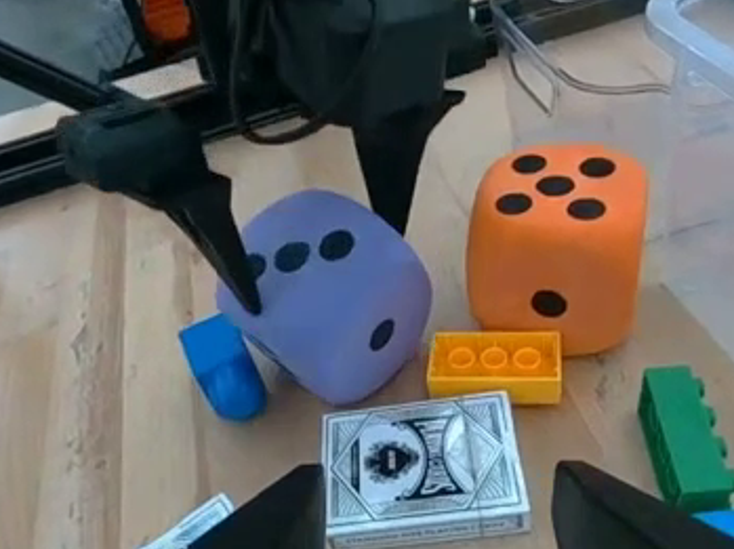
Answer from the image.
**Question:** Pick whichever of the printed card pack located at (427, 472) and the yellow brick located at (495, 367) is closer to the fingertips. Tell me briefly.
**Answer:** The printed card pack, it's closer.

**Question:** Quick check: fingertips to the orange die located at (556, 255), along the approach axis, how far in cm? Tell me briefly.
**Answer:** 20.9 centimetres along the approach axis.

**Question:** Should the end effector go left or right so it's aligned with the orange die located at (556, 255)? Tell me briefly.
**Answer:** Easy: right.

